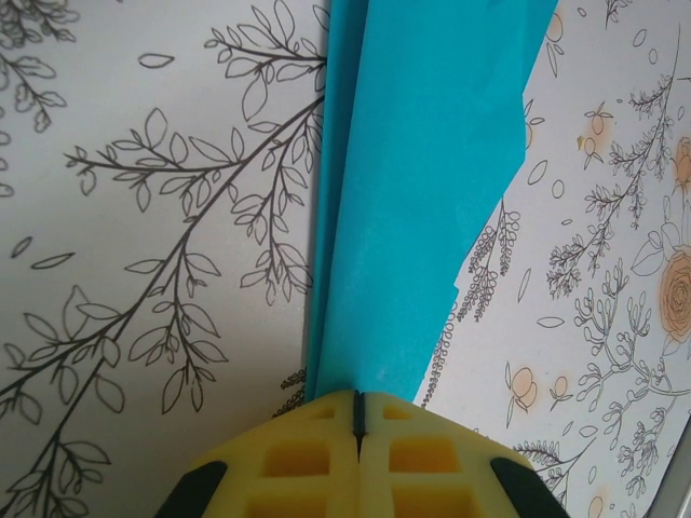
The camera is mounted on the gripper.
So how far away from us is the paper plane located at (421, 194) in this picture?
(A) 10.1 cm (B) 18.2 cm
Answer: A
What's the range from the camera to the spot at (327, 104)?
(A) 8.9 cm (B) 18.5 cm
Answer: A
What's the distance from my viewpoint to the spot at (302, 144)?
(A) 8.7 cm (B) 5.3 cm
Answer: A
For this photo, is the spot at (495, 162) or the spot at (156, 29) closer to the camera?
(A) the spot at (156, 29) (B) the spot at (495, 162)
Answer: A
is the spot at (626, 422) behind the spot at (539, 133) depth-wise
(A) No (B) Yes
Answer: B
I'd like the distance from the camera to the spot at (148, 111).
(A) 7.2 cm (B) 4.0 cm
Answer: A
